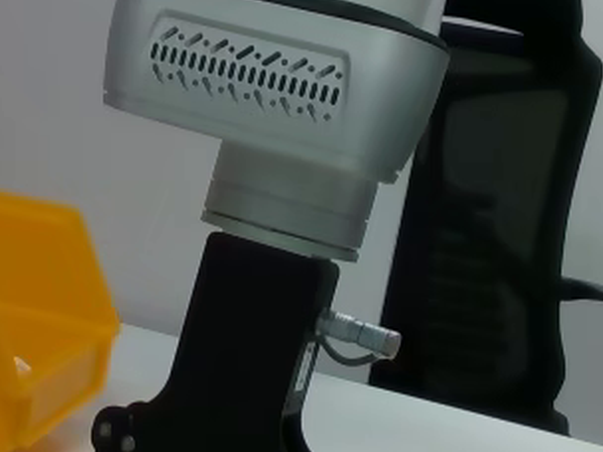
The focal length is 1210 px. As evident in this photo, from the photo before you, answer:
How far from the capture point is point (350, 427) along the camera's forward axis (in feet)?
2.492

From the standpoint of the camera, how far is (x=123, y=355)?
823 mm

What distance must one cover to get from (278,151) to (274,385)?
7.5 cm

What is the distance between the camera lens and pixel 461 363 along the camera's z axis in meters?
1.934

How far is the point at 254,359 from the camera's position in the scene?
1.261ft

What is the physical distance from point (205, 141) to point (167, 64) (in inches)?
20.80

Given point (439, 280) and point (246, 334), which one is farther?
point (439, 280)

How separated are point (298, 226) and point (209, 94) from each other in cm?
5.0

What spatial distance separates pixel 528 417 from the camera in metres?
1.902

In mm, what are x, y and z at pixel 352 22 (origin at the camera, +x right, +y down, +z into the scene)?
(15, -60, 359)

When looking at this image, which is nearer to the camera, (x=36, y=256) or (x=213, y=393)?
(x=213, y=393)

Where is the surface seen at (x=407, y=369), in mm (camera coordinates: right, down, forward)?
(170, 231, 1958)

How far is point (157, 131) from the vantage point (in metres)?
0.904

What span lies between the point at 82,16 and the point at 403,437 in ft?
1.295

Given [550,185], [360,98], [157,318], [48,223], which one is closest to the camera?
[360,98]

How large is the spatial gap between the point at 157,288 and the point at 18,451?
31.3 cm

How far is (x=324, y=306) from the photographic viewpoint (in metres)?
0.388

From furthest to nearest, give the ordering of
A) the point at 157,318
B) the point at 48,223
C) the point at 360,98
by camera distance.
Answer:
the point at 157,318 > the point at 48,223 > the point at 360,98

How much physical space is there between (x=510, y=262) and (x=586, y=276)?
0.776m

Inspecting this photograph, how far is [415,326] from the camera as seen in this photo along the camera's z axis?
6.394 feet

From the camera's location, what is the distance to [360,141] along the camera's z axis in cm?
36.3

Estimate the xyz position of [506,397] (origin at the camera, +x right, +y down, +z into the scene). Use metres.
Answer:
(0.319, 0.269, 1.920)

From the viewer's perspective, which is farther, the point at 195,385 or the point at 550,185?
the point at 550,185
